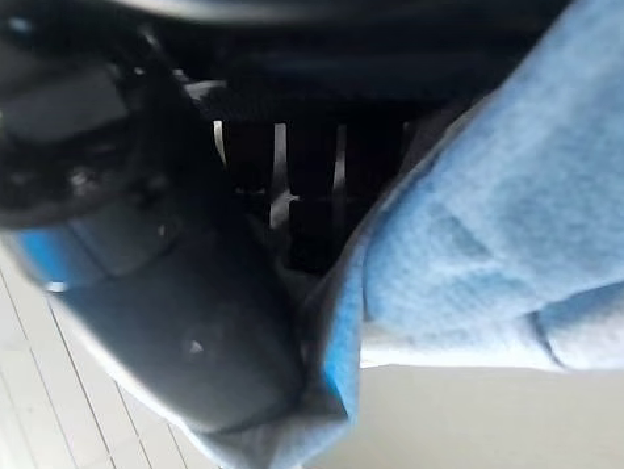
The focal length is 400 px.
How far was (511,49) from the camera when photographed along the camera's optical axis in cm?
6.1

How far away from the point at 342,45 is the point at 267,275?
0.039 meters

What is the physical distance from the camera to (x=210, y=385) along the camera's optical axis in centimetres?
6.9

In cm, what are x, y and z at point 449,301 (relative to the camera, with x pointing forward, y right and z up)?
(6.4, 2.1, -1.1)

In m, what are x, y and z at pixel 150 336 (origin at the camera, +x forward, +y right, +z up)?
(0.063, -0.027, -0.017)

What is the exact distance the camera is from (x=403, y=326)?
71 millimetres

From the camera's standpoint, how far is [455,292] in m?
0.062

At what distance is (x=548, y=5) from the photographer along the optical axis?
55 mm

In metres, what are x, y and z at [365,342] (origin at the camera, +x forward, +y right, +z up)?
(0.075, 0.010, -0.021)

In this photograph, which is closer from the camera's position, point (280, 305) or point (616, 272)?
point (616, 272)

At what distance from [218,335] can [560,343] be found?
5.4cm

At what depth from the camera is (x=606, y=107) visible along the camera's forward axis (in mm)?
47

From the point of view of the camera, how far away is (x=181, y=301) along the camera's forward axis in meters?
0.062

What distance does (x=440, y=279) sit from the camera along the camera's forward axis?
0.062 meters

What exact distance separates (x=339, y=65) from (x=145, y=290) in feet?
0.151

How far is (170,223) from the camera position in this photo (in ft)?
0.189
